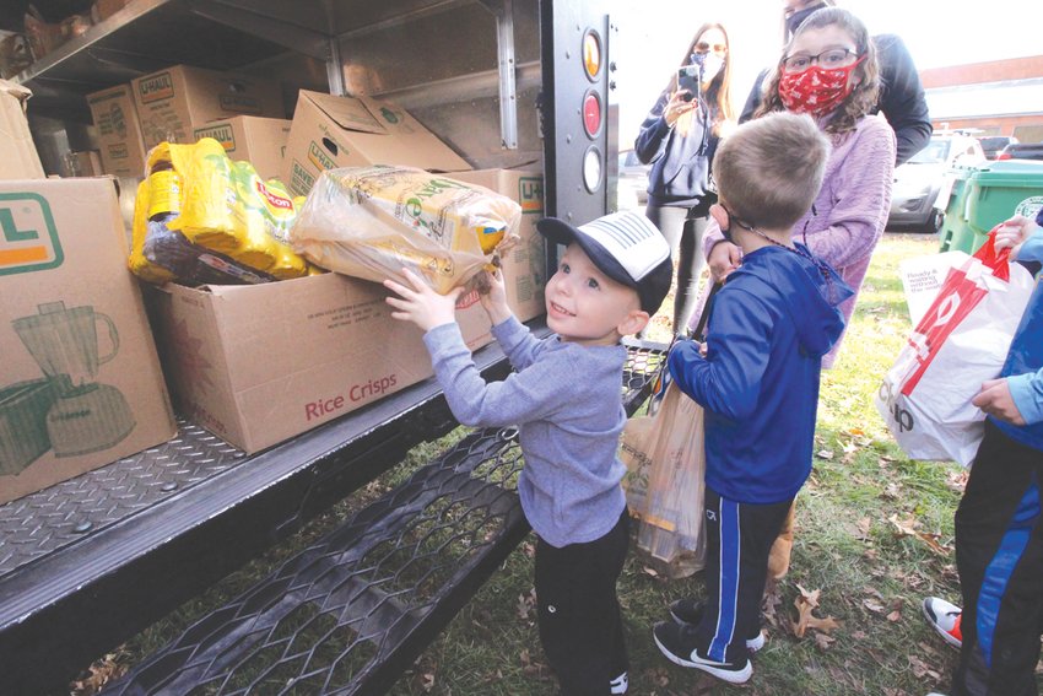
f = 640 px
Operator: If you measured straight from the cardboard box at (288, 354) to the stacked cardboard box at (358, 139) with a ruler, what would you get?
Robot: I get 61.4 cm.
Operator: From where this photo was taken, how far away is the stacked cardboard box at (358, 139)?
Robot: That's 138.5 cm.
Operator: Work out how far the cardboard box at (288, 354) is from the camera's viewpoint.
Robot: It's 97.5 cm away.
